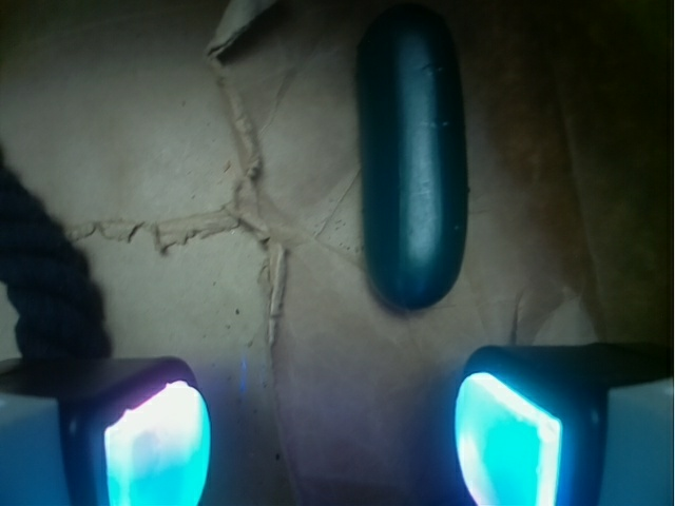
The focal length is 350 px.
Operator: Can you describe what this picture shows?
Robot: Two glowing gripper fingers reach in from the bottom over a torn, creased, pale brown surface, with a smooth dark green rounded object lying on it and a dark twisted rope at the left.
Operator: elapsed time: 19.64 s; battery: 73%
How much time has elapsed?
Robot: 19.64 s
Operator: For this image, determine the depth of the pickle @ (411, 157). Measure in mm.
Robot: roughly 80mm
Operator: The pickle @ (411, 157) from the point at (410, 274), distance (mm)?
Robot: roughly 27mm
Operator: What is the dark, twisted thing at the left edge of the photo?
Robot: It looks like a piece of thick, dark rope.
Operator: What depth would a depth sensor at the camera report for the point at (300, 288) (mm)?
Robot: roughly 92mm
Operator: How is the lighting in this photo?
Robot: The scene is dim, with bright bluish-white light glowing at the gripper's fingertips.
